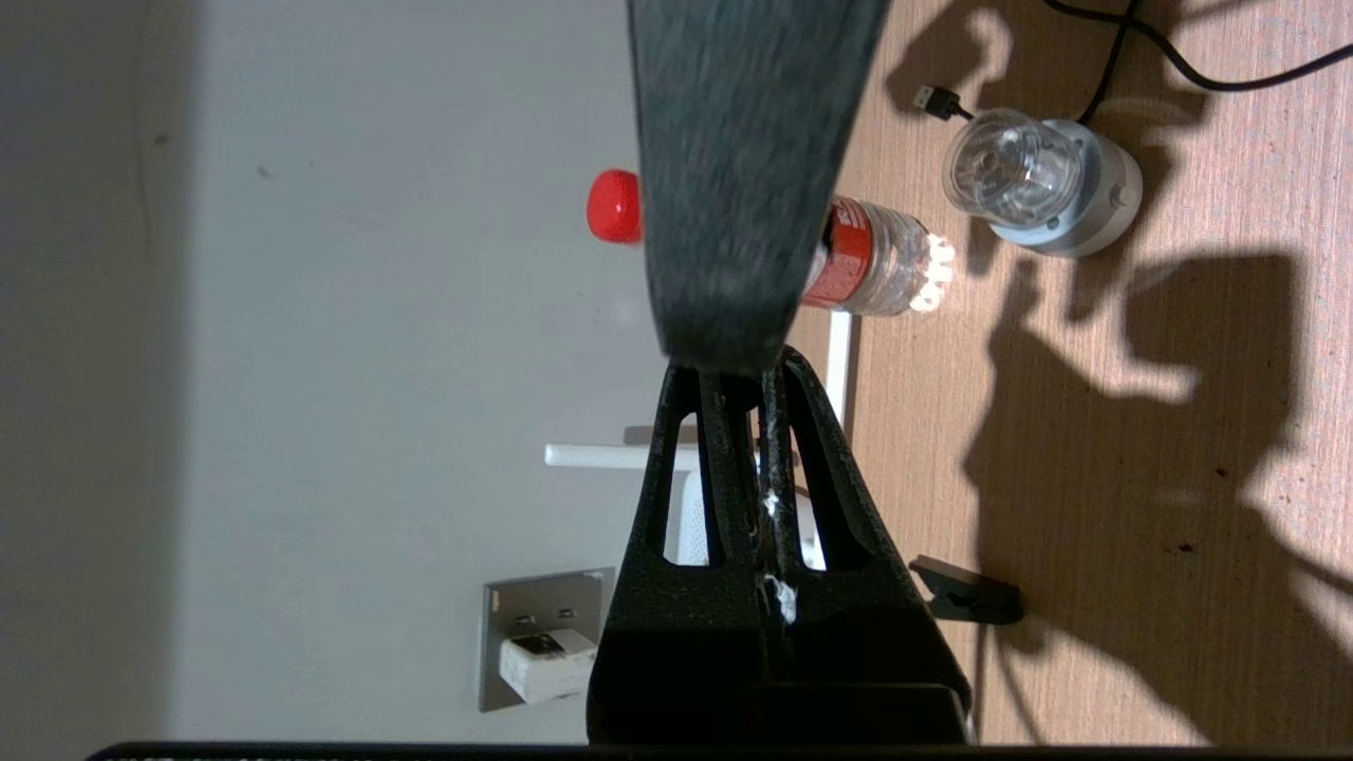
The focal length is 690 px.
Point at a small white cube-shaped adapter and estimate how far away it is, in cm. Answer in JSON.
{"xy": [547, 659], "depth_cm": 47.0}
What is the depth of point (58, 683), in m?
0.360
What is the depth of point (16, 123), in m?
0.341
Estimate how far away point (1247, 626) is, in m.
0.308
